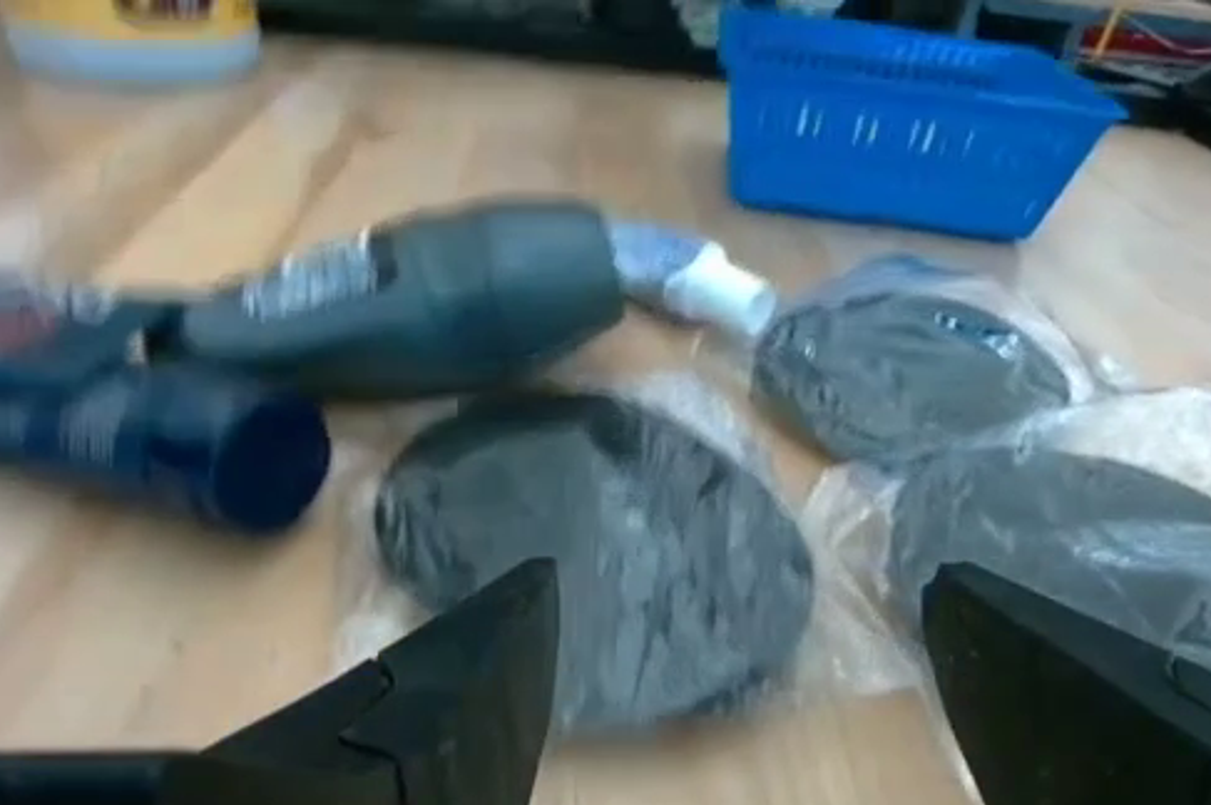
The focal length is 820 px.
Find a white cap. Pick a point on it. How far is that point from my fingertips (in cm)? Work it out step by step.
Where the fingertips would meet: pixel (739, 595), depth ≈ 10.9 cm
White cap: pixel (714, 294), depth ≈ 23.6 cm
Ahead = object depth − fingertip depth = 23.6 − 10.9 = 12.7 cm
Right of the fingertips ≈ 0.5 cm
Down from the fingertips ≈ -6.5 cm
Total distance = √(ahead² + right² + down²) = √(12.7² + 0.5² + (-6.5)²) = 14.3 cm
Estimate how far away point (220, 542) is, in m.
0.157
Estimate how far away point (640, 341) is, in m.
0.235
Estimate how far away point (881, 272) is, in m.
0.279
